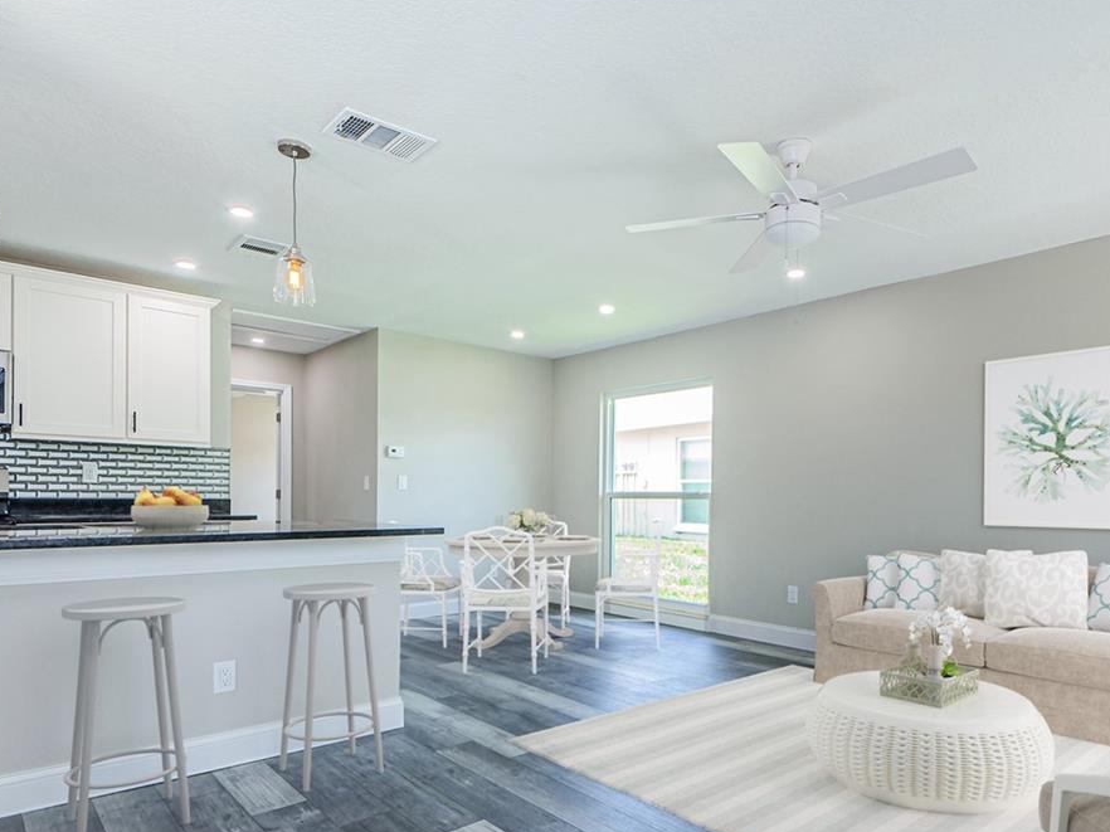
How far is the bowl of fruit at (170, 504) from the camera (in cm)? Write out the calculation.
Edges: (130, 508), (209, 508)
Actual span ≈ 34.7 cm
Span in pixels = 209 - 130 = 79 px
Focal length ≈ 740 px
Depth = focal length · actual span / span in pixels = 740 · 34.7 / 79 = 325.0 cm
